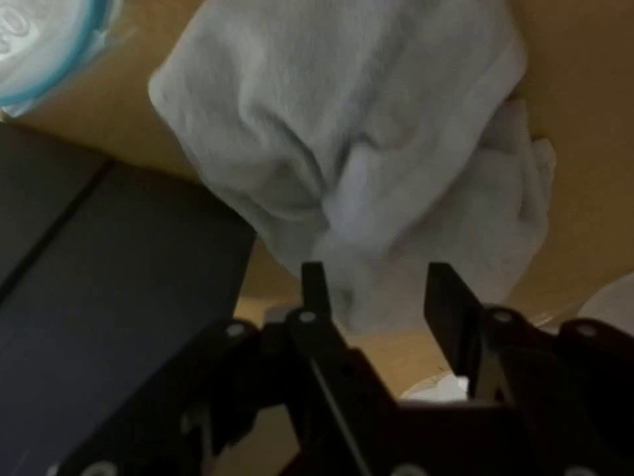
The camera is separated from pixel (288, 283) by 36.9 cm.
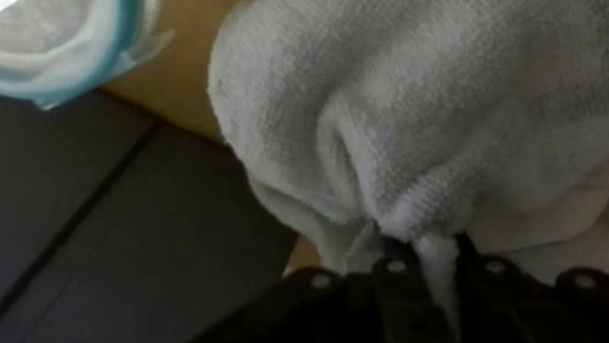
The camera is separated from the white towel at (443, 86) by 12.4 cm.
